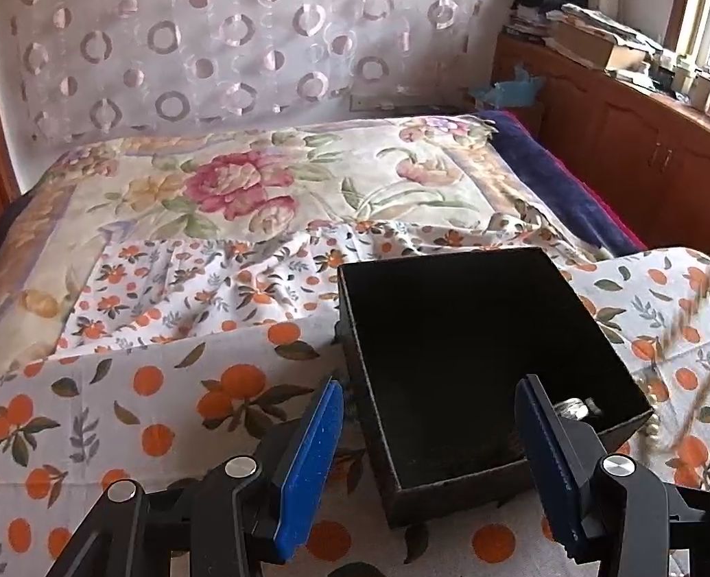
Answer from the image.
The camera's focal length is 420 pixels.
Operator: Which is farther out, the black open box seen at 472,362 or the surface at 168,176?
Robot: the surface at 168,176
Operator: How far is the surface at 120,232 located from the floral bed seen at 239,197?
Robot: roughly 279 millimetres
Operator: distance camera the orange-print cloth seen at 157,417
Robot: roughly 218 millimetres
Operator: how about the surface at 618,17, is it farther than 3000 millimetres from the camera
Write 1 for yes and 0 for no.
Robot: 0
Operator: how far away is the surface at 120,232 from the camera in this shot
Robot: roughly 787 millimetres
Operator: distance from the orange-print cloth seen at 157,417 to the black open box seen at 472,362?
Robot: roughly 191 millimetres
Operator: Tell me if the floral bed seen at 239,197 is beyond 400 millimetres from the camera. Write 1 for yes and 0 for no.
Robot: 1
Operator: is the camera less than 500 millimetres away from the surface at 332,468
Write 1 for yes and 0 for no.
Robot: 1
